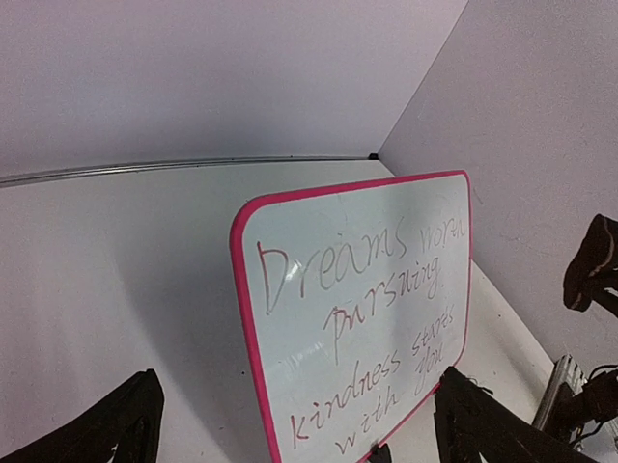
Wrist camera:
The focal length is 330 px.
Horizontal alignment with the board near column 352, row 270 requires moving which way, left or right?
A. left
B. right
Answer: B.
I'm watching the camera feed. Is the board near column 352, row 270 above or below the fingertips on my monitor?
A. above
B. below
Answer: A.
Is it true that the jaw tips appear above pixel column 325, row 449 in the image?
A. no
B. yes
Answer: B.
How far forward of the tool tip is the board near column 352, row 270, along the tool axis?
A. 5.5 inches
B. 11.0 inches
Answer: A.
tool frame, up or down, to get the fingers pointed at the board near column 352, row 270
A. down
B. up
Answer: A.
